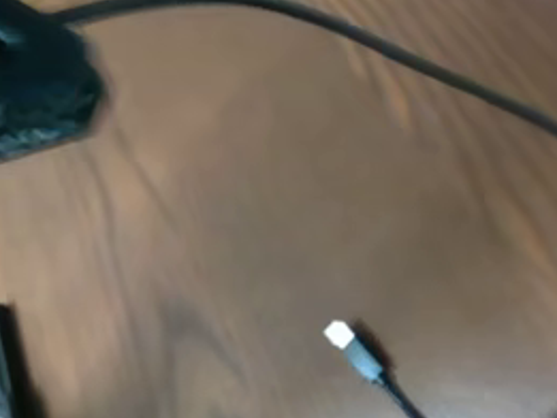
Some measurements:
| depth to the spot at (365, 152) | 19 in |
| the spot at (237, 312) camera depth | 19 in |
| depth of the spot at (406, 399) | 15 in |
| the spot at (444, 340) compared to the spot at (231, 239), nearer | The spot at (444, 340) |
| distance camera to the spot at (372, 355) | 16 in |
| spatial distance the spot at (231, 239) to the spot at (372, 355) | 6 in |
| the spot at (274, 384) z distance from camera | 18 in |
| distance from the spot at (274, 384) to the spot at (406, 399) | 4 in |
